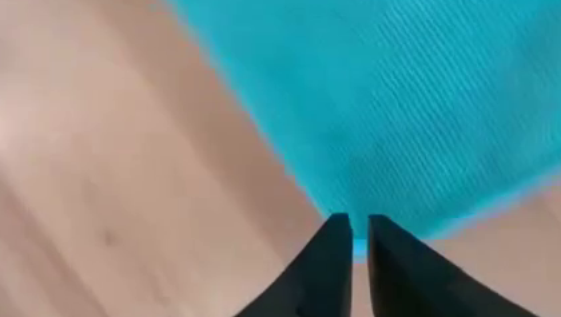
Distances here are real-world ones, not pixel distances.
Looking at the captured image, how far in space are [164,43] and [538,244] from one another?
0.521 feet

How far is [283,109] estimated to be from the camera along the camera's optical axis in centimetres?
15.0

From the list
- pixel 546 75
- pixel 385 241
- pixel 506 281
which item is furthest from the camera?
pixel 506 281

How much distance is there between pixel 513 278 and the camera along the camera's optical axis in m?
0.15

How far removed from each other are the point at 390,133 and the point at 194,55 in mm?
83

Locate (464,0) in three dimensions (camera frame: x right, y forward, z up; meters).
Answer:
(0.057, 0.127, 0.049)

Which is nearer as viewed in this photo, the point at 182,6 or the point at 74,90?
the point at 182,6

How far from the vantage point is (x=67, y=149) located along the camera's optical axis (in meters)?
0.20

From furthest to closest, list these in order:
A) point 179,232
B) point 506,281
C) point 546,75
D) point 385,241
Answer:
point 179,232 → point 506,281 → point 546,75 → point 385,241

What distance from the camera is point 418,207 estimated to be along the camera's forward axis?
0.462 ft

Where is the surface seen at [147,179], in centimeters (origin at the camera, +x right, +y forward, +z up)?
(-5.6, 19.1, -0.9)

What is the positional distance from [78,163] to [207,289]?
0.08 meters

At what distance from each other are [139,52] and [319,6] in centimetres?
8.0

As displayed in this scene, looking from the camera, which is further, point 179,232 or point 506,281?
point 179,232

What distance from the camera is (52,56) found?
0.20 metres

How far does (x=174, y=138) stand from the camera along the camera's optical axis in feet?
0.60

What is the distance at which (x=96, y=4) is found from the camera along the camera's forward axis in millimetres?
183

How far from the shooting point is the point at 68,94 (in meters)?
0.20

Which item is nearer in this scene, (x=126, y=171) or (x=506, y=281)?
(x=506, y=281)

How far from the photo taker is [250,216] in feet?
0.58

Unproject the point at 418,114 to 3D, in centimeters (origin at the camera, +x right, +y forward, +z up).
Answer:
(4.5, 13.6, 1.4)

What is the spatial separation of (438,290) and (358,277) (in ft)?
0.35

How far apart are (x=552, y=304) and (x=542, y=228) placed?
0.03 metres
